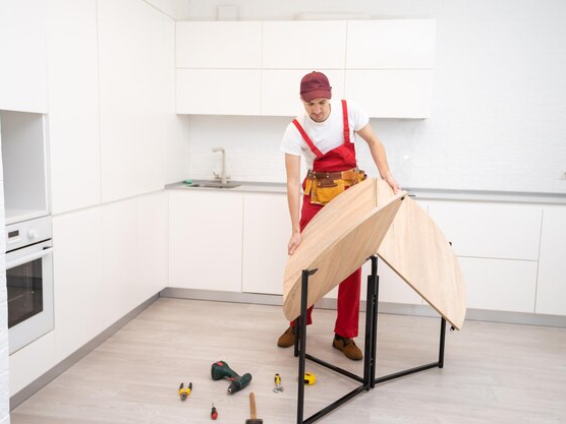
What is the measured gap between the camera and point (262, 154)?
15.1 feet

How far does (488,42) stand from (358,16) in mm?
1042

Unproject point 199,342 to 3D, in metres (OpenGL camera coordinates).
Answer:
(-0.53, -0.83, -3.38)

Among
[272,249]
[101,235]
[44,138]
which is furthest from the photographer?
[272,249]

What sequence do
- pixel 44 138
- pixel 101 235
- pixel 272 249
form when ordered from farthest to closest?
pixel 272 249 > pixel 101 235 > pixel 44 138

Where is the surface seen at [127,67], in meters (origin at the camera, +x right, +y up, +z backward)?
(-1.00, 0.93, -3.44)

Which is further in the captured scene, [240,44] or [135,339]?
[240,44]

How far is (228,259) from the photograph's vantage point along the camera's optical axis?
4160 mm

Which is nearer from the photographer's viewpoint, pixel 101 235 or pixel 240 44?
pixel 101 235

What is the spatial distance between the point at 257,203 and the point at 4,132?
75.4 inches

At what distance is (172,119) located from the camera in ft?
14.1

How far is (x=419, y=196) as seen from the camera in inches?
153

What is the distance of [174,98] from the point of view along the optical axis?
14.2 ft

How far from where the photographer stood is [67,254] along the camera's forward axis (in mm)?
2801

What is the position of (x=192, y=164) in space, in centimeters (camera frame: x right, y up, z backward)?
(-80, 43, -474)

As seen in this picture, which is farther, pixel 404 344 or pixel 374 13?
pixel 374 13

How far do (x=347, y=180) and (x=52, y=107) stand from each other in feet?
5.25

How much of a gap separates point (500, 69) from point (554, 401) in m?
2.61

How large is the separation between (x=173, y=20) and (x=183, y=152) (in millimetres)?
1069

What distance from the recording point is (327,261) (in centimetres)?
205

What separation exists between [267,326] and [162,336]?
2.34 ft

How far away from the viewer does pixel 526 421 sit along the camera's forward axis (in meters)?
2.49

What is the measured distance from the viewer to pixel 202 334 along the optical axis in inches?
139
